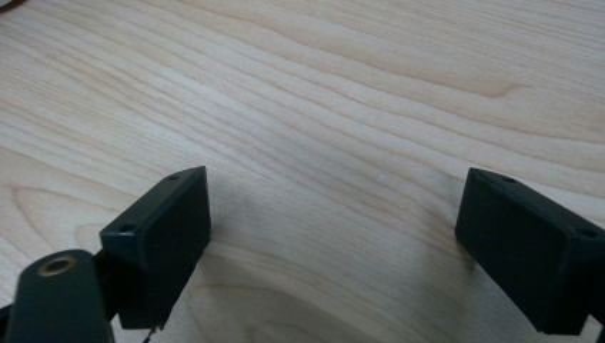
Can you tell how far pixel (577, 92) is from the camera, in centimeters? 12.9 cm
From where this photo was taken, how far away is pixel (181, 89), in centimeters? 13.1 cm
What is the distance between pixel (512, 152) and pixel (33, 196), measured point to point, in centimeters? 17.8 cm
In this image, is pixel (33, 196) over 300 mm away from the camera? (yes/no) no
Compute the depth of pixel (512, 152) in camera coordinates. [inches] 4.6 in
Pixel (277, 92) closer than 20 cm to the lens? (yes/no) yes
